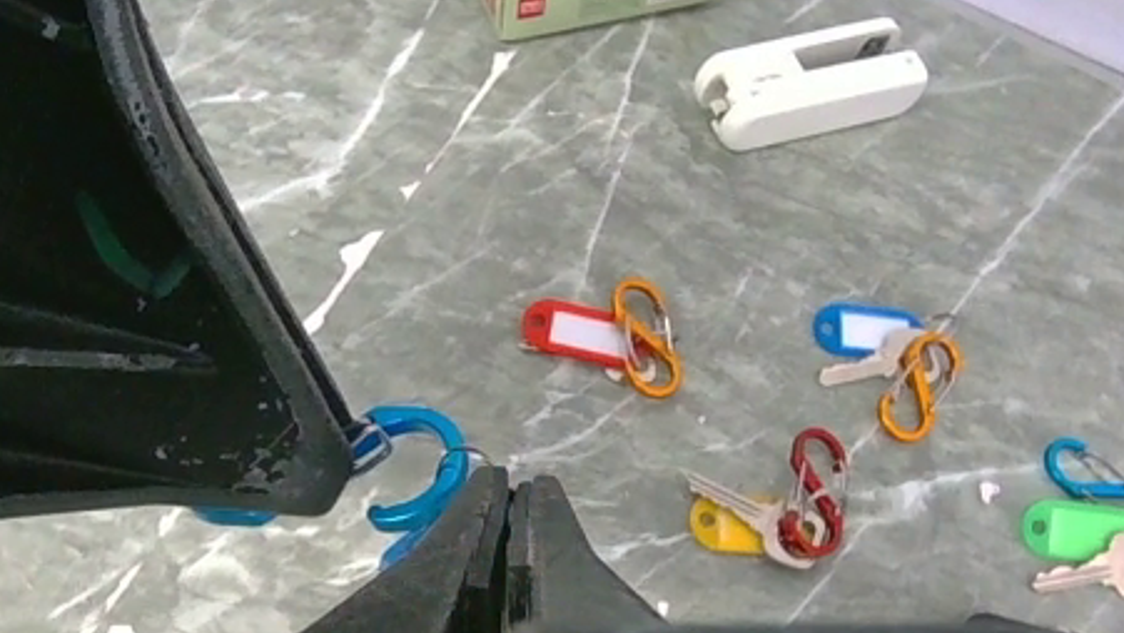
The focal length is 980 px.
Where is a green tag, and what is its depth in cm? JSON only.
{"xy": [1065, 529], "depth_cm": 36.8}
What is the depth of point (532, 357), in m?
0.377
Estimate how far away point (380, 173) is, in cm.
40.6
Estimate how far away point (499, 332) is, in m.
0.380
